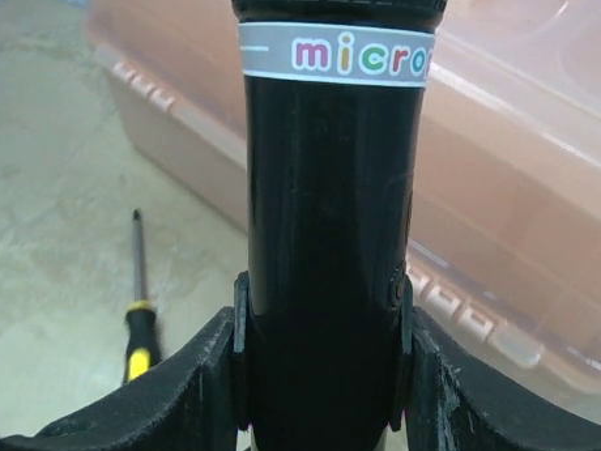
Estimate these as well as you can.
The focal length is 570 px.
Operator: which one closer to camera, point (59, 387) or point (499, 275)?
Robot: Point (499, 275), I think.
Operator: Could you check which is nearer to the camera, point (252, 373) or point (192, 173)?
Robot: Going with point (252, 373).
Operator: which is deeper point (325, 381) or point (554, 145)
Robot: Looks like point (554, 145).
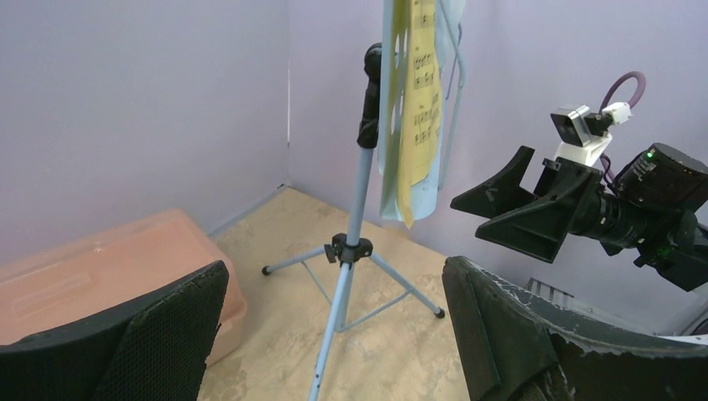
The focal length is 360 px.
Operator: which one closer to camera, point (25, 256) or point (577, 78)?
Robot: Point (25, 256), I think.
Operator: Could you check which is nearer to the camera, point (412, 322) or point (516, 383)?
Robot: Going with point (516, 383).
